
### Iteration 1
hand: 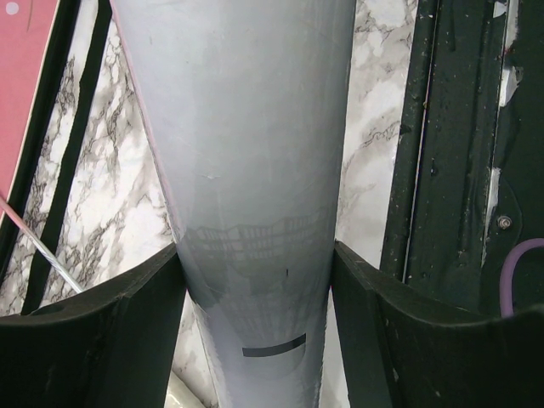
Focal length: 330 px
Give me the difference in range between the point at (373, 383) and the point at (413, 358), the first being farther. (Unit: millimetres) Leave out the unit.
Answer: 23
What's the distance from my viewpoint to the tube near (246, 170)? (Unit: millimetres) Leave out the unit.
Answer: 90

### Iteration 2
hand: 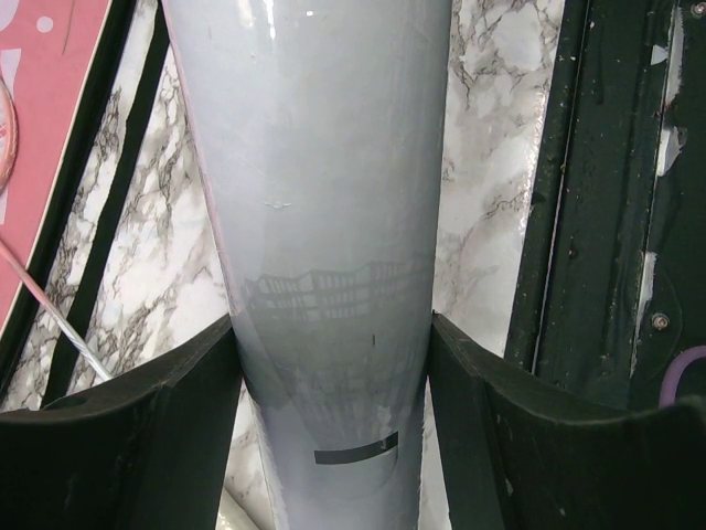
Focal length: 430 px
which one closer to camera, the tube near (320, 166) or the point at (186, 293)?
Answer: tube near (320, 166)
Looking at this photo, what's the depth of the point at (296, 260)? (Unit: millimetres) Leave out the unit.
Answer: 95
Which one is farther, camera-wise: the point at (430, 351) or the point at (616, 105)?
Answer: point at (616, 105)
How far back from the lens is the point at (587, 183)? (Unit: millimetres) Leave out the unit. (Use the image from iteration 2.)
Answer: 328

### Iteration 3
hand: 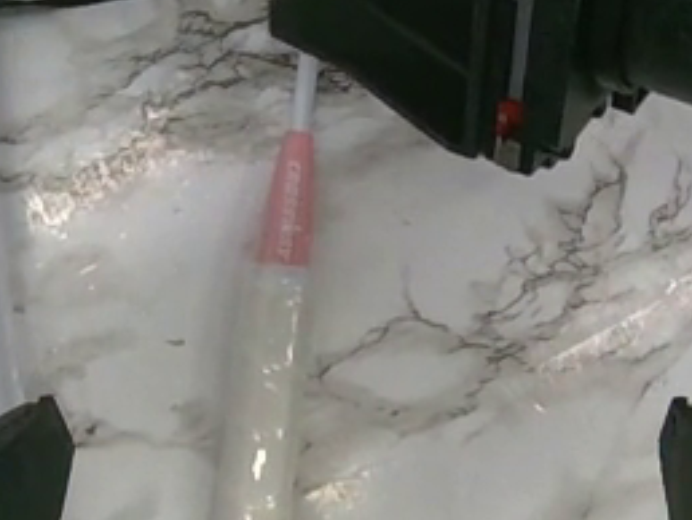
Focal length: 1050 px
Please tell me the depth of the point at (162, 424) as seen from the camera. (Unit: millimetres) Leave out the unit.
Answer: 365
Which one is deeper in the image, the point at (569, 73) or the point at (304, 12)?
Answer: point at (304, 12)

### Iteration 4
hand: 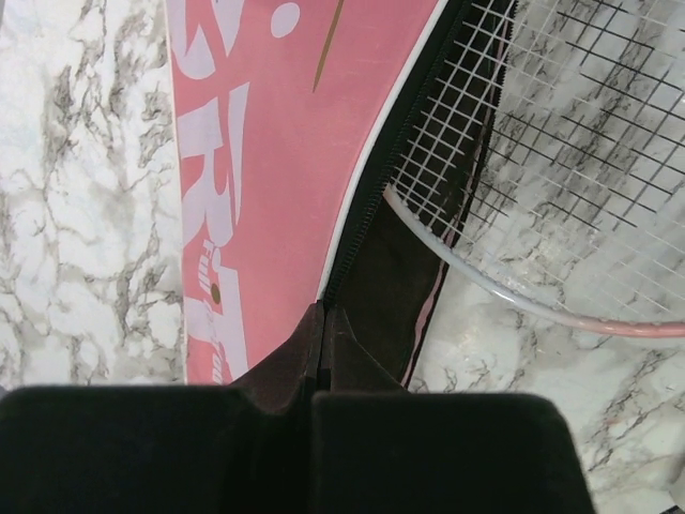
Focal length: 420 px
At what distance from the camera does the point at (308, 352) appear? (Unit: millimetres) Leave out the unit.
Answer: 98
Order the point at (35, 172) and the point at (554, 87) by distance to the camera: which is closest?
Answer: point at (554, 87)

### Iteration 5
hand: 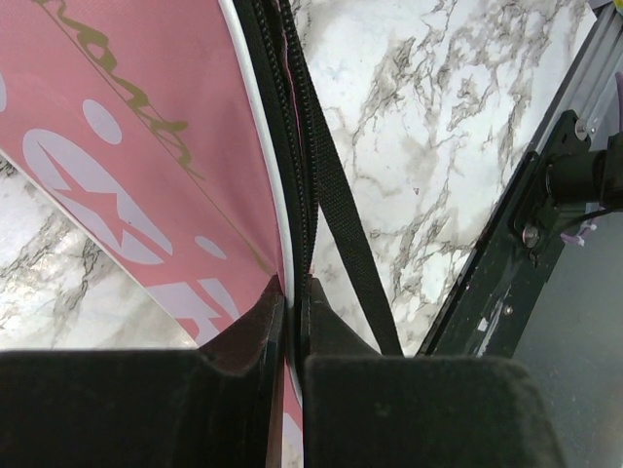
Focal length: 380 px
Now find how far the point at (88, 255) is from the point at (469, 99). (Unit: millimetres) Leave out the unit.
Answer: 406
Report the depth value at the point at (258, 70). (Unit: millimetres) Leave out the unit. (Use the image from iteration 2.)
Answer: 79
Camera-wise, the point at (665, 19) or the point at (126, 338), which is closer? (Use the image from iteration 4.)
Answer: point at (665, 19)
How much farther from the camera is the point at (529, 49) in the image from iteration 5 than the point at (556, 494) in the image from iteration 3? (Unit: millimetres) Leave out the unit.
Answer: 81
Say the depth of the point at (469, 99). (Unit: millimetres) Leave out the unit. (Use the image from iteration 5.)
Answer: 426
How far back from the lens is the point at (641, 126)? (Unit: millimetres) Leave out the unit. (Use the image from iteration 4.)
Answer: 261
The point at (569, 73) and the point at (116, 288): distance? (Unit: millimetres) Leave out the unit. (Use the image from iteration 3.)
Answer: 191
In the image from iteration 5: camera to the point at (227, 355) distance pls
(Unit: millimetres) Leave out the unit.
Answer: 76
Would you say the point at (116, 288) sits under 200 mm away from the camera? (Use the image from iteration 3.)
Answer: No.
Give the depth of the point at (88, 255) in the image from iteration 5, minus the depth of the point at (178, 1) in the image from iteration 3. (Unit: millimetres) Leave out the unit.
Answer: -105
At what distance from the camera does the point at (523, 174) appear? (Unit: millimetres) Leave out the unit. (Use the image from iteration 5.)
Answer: 475
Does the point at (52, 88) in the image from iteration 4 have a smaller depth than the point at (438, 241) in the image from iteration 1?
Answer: No.
